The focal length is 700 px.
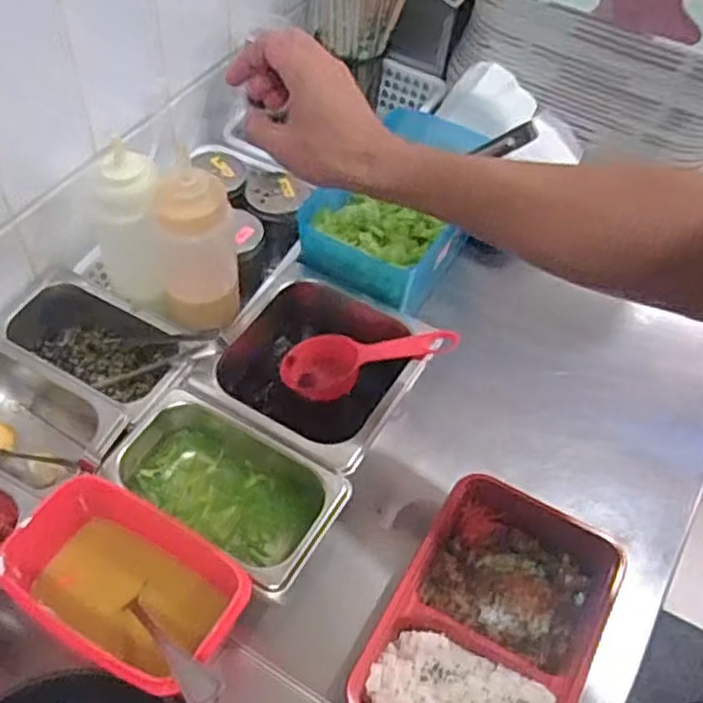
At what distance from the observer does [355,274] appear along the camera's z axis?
645 mm

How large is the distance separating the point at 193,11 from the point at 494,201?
1.408ft

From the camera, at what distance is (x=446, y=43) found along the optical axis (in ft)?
2.898

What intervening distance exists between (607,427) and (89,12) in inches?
23.77

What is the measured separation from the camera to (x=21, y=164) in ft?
1.849

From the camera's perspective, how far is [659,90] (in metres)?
0.748

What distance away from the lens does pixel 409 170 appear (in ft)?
1.587

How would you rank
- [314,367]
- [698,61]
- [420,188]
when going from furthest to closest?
1. [698,61]
2. [314,367]
3. [420,188]

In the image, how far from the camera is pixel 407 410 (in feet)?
2.129

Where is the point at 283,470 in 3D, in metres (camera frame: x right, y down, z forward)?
(-0.056, 0.099, 0.560)

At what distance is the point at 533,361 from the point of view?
70.6 cm

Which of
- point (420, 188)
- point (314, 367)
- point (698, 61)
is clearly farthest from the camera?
point (698, 61)

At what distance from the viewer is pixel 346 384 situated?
2.045 feet

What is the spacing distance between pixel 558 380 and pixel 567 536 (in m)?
0.191

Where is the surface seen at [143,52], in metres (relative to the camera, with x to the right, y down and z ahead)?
(-0.204, -0.286, 0.709)

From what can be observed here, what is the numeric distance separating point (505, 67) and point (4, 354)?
0.577 meters

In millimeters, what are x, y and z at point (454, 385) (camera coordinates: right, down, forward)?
(97, 35, 677)

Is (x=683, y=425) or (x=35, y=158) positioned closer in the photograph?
(x=35, y=158)

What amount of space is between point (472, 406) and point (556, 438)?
0.270 feet

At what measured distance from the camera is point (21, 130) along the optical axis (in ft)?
1.817

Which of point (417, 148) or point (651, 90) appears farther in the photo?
point (651, 90)

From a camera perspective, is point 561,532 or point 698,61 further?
point 698,61

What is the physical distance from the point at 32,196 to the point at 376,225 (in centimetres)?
30.9
